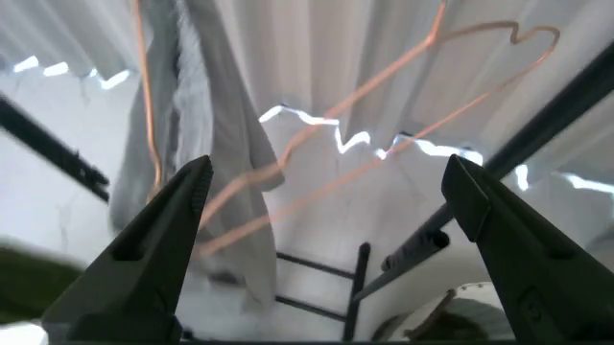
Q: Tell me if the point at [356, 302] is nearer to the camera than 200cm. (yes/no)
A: Yes.
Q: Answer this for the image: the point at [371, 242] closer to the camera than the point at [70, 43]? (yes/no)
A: Yes.
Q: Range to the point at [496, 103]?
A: 108.8cm.
